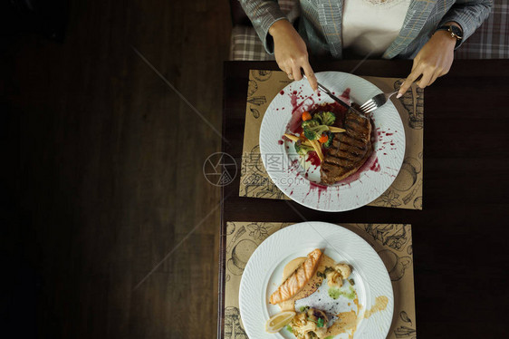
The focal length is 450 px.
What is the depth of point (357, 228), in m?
0.952
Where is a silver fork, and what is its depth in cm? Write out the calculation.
Pixel: (376, 101)
Edge pixels: (360, 111), (398, 91)
Apparent size = √((398 − 360)² + (111 − 91)²) = 43 px
Actual size ≈ 8.8 cm
Depth = focal length × actual size / apparent size = 450 × 8.8 / 43 = 92.1 cm
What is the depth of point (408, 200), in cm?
95.7
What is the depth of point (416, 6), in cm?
91.6
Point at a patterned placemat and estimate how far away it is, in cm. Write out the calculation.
Pixel: (404, 106)
Edge pixels: (244, 131), (422, 151)
Apparent size = √((422 − 244)² + (151 − 131)²) = 179 px
Actual size ≈ 38.6 cm
Depth = focal length × actual size / apparent size = 450 × 38.6 / 179 = 97.0 cm
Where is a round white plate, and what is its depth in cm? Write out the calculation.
Pixel: (309, 173)
Edge pixels: (262, 128), (399, 166)
Apparent size = √((399 − 262)² + (166 − 128)²) = 142 px
Actual size ≈ 30.0 cm
Depth = focal length × actual size / apparent size = 450 × 30.0 / 142 = 95.1 cm
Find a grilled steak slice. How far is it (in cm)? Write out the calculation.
Pixel: (348, 150)
Edge pixels: (328, 184), (365, 119)
Apparent size = √((365 − 328)² + (184 − 119)²) = 75 px
Actual size ≈ 15.7 cm
Depth = focal length × actual size / apparent size = 450 × 15.7 / 75 = 94.2 cm
